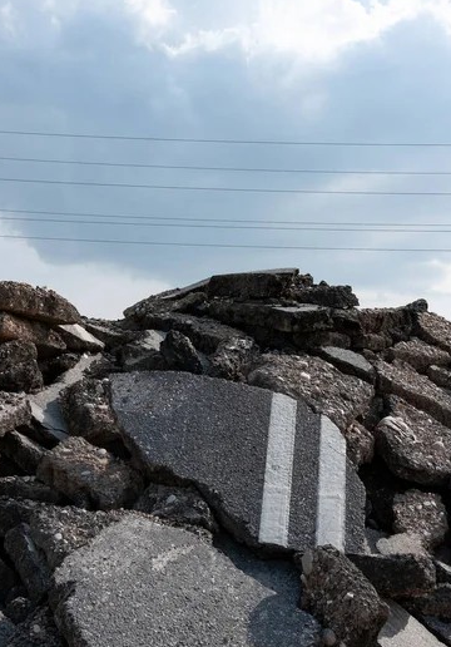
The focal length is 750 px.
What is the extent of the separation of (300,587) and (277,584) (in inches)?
2.6

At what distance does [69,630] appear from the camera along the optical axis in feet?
6.04

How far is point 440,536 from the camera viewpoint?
2.88m

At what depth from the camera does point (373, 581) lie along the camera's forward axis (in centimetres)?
225

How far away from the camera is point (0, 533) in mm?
2467

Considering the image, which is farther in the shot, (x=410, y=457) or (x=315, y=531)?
(x=410, y=457)

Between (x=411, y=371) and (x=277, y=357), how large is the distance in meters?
0.97

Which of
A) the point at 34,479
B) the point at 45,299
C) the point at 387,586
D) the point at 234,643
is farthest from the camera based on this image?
the point at 45,299

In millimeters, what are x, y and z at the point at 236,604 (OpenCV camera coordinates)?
(29, 755, 2025)

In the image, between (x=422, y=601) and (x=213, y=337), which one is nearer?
(x=422, y=601)

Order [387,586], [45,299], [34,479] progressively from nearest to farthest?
[387,586]
[34,479]
[45,299]

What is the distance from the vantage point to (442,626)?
2.40 meters

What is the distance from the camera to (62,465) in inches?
104

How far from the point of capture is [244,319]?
410 centimetres

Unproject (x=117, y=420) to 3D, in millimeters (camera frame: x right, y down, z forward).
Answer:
(-399, 358, 2783)

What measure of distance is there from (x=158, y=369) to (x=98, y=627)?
1.66m

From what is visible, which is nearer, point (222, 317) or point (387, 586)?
point (387, 586)

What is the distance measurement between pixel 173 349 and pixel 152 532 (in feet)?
4.10

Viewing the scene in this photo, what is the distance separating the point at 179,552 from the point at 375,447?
1346mm

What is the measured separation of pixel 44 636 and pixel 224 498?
73cm

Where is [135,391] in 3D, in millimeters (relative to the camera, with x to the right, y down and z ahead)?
(-351, 268, 2960)

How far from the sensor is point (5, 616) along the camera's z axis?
2.13m

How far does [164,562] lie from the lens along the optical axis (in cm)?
212
